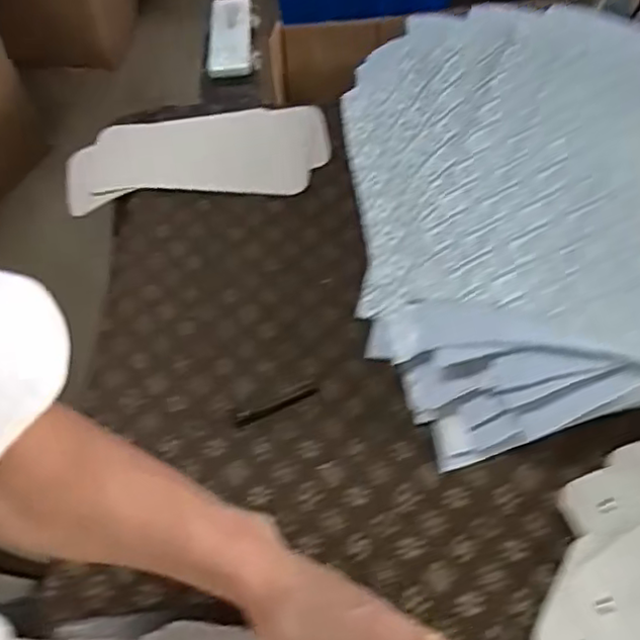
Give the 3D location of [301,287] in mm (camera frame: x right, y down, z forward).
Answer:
(-21, -38, 772)

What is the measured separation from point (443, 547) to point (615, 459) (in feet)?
0.606

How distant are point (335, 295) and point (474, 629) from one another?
1.217 feet

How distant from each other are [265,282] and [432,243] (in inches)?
8.34

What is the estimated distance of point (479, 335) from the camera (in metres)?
0.588

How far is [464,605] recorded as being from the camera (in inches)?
22.67

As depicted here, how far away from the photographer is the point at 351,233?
0.804 metres

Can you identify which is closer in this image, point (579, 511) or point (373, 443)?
point (579, 511)

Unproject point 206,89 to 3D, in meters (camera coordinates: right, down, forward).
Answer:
(-0.182, -0.371, 1.055)

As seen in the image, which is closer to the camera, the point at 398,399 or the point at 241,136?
the point at 398,399

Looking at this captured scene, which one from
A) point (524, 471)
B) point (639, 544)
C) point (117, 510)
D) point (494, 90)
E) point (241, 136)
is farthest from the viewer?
point (241, 136)

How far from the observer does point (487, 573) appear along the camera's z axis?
23.13 inches

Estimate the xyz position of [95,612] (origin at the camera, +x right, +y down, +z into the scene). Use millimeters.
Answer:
(-197, 256, 584)

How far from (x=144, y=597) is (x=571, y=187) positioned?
22.01 inches

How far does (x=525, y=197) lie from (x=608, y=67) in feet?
0.750

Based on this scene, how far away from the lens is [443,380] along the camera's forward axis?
2.056 ft

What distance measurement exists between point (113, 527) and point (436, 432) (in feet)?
1.164

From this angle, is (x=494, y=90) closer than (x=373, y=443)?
No

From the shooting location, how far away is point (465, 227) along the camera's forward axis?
0.657m

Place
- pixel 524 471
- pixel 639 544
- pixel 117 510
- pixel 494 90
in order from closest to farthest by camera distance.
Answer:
pixel 117 510 → pixel 639 544 → pixel 524 471 → pixel 494 90

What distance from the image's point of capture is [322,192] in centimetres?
86.1

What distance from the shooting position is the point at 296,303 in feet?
2.507

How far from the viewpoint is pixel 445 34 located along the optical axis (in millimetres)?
821
